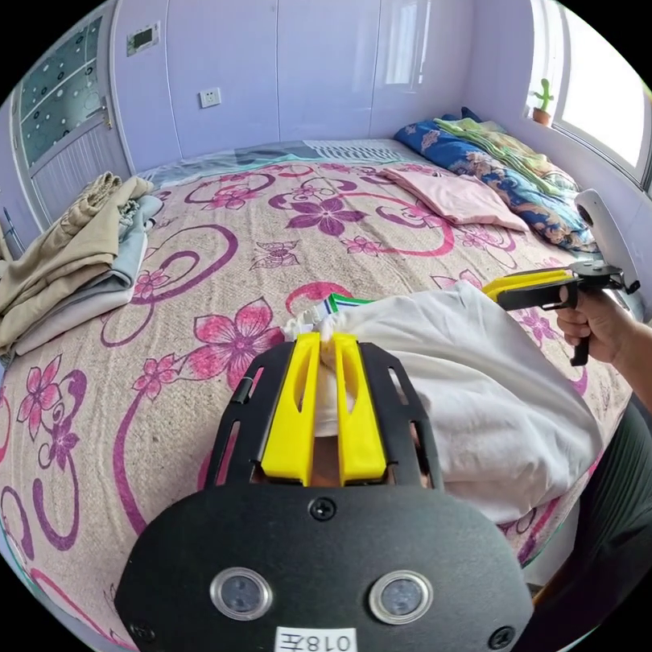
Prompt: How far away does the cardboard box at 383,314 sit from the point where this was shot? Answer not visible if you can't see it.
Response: not visible

